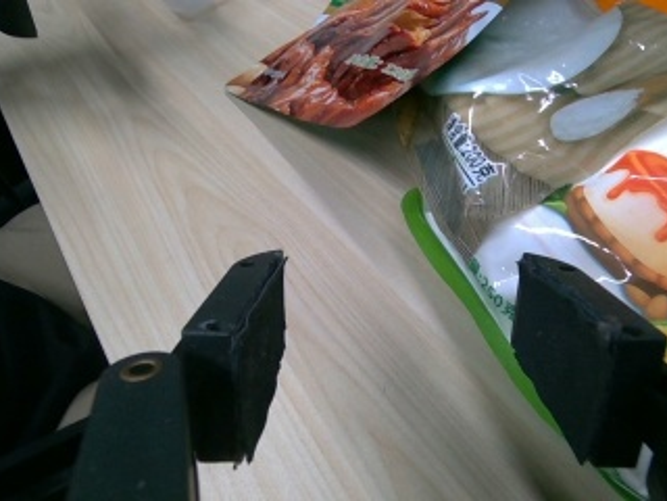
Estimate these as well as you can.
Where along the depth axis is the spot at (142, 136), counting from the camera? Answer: 27.2 cm, roughly.
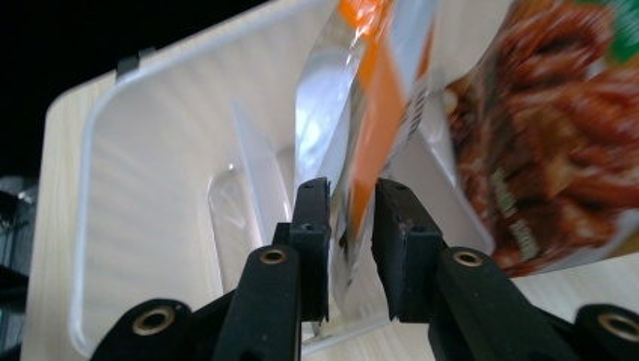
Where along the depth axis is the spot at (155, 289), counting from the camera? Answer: 15.1 cm, roughly.
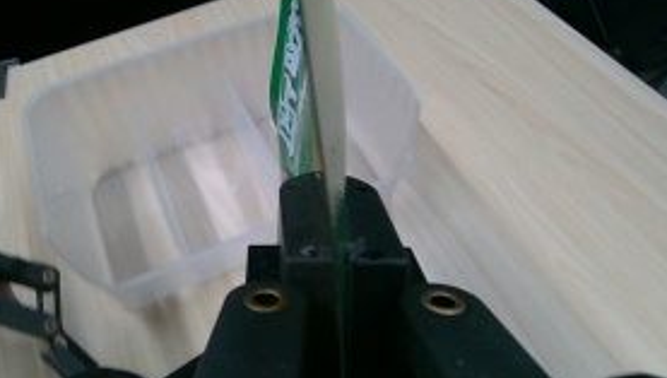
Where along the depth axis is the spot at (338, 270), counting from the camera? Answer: 7.7 cm, roughly.
